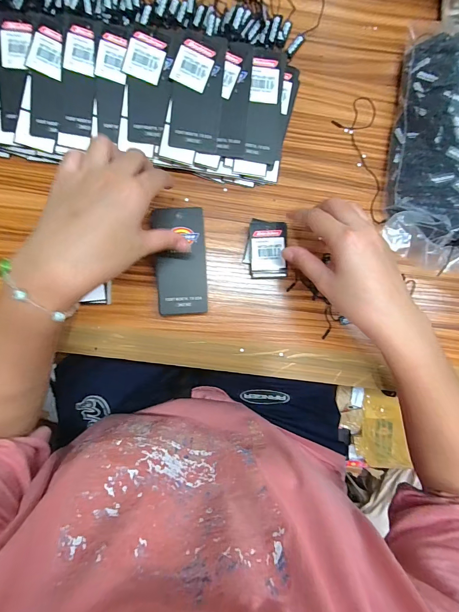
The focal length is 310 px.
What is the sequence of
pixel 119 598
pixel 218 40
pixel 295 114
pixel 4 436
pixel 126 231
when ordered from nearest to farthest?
pixel 119 598
pixel 126 231
pixel 4 436
pixel 218 40
pixel 295 114

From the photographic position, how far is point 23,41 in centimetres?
29.3

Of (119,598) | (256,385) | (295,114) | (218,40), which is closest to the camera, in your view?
(119,598)

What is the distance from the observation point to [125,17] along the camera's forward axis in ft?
1.07

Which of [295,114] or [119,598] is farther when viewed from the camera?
[295,114]

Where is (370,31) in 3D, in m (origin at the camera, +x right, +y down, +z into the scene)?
(0.159, -0.310, 0.350)

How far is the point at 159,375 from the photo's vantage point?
1.458 feet

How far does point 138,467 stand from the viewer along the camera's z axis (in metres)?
0.24

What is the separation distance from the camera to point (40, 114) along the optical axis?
0.30 meters

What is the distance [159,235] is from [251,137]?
0.502ft

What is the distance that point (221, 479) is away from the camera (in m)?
0.26

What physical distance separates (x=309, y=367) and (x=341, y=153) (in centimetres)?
24.2

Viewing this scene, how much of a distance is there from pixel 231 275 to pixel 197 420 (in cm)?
17.4

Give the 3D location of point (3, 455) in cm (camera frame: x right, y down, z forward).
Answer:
(-18.2, 12.1, 25.0)

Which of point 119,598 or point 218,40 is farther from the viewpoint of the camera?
point 218,40

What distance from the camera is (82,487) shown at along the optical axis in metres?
0.21

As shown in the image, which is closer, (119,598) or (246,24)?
(119,598)

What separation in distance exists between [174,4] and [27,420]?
0.44 m

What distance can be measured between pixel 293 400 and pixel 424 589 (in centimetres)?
22.6

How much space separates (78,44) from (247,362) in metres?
0.36

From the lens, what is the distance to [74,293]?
0.700ft

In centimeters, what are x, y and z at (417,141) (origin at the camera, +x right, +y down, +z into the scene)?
(19.9, -17.4, 32.7)

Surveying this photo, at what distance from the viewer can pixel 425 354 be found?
25.2cm
